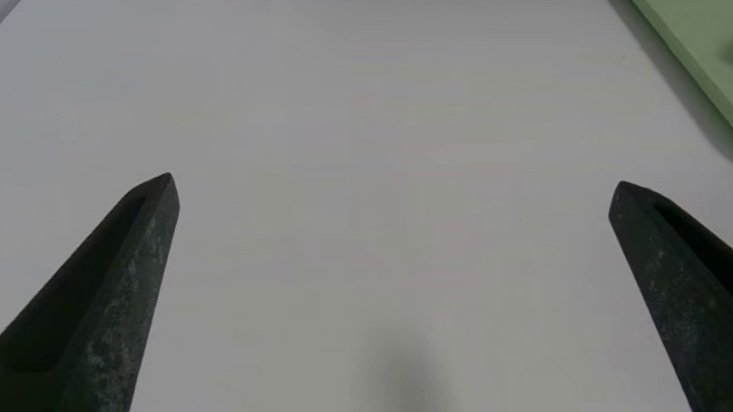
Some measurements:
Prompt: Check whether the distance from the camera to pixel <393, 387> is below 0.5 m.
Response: yes

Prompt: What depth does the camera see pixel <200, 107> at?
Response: 31.7 cm

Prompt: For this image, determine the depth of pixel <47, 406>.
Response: 6.7 cm

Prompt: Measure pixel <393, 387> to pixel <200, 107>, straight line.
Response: 19.5 cm

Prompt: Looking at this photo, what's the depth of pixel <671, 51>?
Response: 32.8 cm

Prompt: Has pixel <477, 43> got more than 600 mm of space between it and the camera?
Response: no

